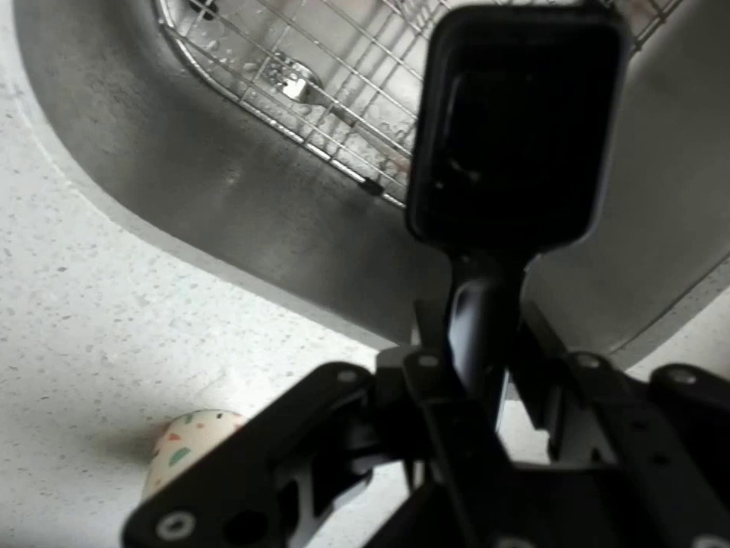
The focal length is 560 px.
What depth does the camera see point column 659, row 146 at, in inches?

Point column 659, row 146 is at a depth of 17.9 inches.

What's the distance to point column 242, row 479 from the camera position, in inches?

In camera coordinates, point column 242, row 479 has a depth of 3.5 inches.

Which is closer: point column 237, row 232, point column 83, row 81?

Comparing point column 237, row 232 with point column 83, row 81, the nearer to the camera is point column 83, row 81.

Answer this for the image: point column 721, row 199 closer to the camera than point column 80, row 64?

no

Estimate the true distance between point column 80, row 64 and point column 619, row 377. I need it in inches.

The estimated distance from point column 619, row 377 to point column 80, row 64 is 11.0 inches.

